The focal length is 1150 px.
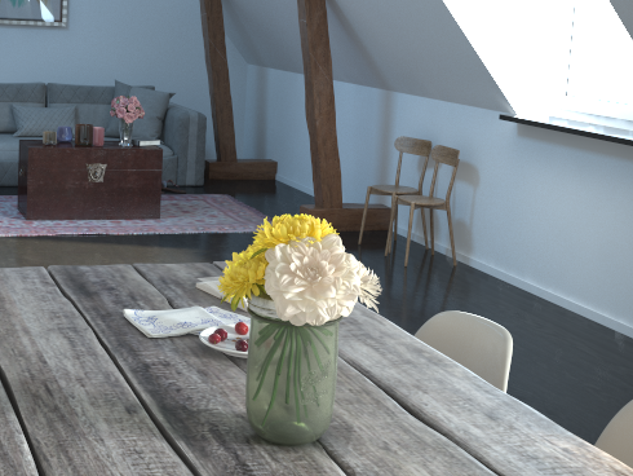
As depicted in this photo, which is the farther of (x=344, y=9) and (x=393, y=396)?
(x=344, y=9)

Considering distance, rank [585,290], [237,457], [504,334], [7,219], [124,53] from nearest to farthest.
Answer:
[237,457]
[504,334]
[585,290]
[7,219]
[124,53]

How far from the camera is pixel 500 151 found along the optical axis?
670 cm

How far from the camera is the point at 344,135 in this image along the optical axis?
28.5 ft

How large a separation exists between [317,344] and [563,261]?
4.56 meters

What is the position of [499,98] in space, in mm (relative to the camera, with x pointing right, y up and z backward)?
(1033, 790, -6563)

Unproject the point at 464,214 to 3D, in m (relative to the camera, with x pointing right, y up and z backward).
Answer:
(0.90, 0.15, -7.09)

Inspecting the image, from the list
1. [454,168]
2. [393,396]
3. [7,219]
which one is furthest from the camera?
[7,219]

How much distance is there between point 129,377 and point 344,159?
6.64 m

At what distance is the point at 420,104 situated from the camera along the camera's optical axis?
757cm

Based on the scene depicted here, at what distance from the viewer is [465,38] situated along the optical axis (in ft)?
20.7

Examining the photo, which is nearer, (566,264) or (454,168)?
(566,264)

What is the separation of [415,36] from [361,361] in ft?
15.8

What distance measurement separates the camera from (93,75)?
10.1 m

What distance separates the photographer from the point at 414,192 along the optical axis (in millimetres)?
7270

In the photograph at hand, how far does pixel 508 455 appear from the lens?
188cm

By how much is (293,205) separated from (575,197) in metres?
3.10

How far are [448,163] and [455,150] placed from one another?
0.31 feet

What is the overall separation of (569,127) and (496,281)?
114cm

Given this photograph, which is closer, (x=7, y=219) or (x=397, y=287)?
(x=397, y=287)

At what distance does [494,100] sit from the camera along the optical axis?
664 cm

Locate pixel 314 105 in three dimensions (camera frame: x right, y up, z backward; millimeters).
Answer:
(-13, 881, -7605)

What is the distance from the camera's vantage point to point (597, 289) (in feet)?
19.4
